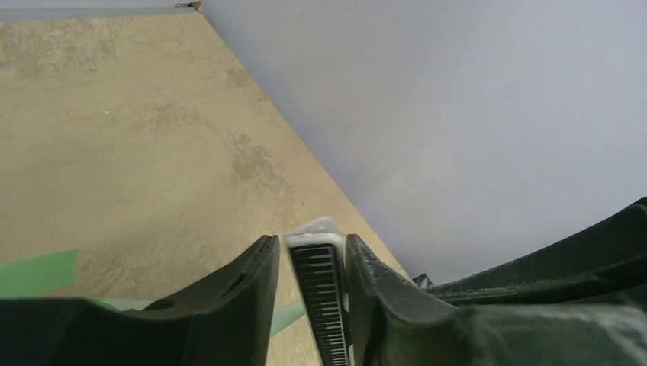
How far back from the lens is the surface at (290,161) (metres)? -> 0.607 metres or so.
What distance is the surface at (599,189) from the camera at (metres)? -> Depth: 0.499 metres.
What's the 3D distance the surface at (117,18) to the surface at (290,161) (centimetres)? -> 34.7 centimetres or so.
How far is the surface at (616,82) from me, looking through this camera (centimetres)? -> I'd say 43.9 centimetres.
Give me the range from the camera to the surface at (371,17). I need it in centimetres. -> Its depth is about 53.8 centimetres.
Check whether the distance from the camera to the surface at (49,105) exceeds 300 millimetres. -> yes
